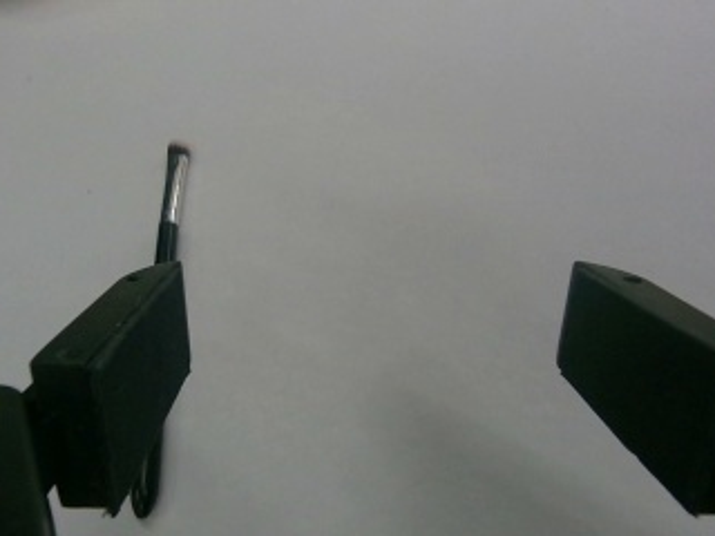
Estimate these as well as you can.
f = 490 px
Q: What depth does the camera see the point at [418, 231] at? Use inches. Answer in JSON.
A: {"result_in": 7.2}
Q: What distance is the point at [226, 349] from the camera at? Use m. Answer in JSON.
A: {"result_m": 0.156}
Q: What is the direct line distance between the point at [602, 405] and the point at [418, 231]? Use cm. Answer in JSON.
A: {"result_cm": 10.1}
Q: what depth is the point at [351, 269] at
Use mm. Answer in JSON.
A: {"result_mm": 173}
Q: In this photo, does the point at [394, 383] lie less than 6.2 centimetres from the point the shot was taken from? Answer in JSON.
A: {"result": false}
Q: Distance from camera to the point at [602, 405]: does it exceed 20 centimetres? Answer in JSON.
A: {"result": false}
